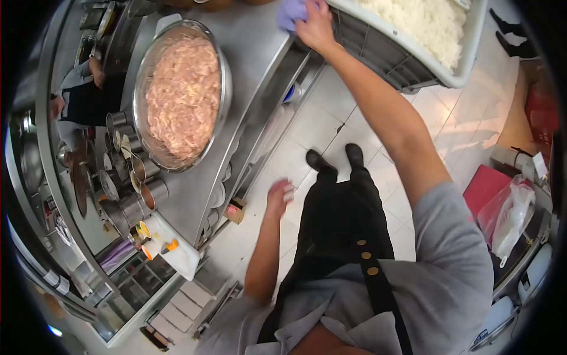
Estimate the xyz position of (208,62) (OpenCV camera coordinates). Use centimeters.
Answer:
(-16.2, -23.4, 31.2)

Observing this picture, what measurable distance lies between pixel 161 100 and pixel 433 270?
619 millimetres

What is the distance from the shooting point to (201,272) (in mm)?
2251

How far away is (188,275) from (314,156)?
107.2 centimetres

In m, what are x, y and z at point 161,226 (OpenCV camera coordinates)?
(-0.589, 0.256, 0.704)

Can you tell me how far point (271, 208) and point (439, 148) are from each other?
4.026 feet

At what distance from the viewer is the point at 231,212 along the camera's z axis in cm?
125.5

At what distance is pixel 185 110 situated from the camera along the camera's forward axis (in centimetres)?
37.2

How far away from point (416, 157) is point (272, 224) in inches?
15.98

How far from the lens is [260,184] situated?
1.496m

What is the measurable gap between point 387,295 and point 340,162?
1.141m

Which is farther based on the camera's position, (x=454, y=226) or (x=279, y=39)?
(x=279, y=39)

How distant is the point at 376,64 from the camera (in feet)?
1.546

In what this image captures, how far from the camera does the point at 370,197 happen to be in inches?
24.58

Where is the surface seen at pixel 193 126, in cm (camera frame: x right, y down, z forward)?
(-21.3, -10.6, 37.8)

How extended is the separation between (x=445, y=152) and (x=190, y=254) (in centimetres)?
172.7

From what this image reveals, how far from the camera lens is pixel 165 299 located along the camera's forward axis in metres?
1.208

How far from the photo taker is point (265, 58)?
37.3 cm

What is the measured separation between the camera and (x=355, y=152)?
1.068 metres
